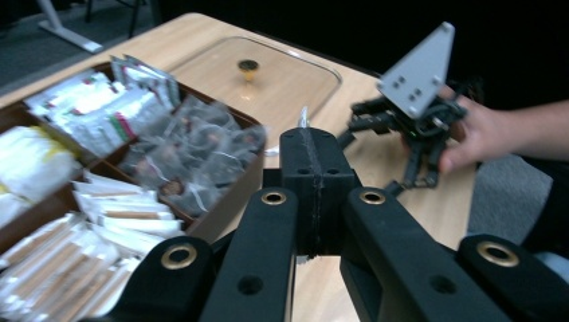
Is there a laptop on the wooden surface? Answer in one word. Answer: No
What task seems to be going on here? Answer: A gripper is being used at a table with a compartment box of packets and pouches, perhaps to pick some of them up.
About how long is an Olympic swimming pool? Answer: An Olympic swimming pool is 50 metres long.
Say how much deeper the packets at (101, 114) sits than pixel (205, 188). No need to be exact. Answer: Something like 4 cm.
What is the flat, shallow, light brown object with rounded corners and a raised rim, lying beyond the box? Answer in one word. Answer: Tray
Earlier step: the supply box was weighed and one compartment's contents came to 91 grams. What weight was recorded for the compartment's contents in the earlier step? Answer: 91 grams
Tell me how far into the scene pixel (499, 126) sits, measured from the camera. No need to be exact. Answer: It's roughly 31 cm from the lens.
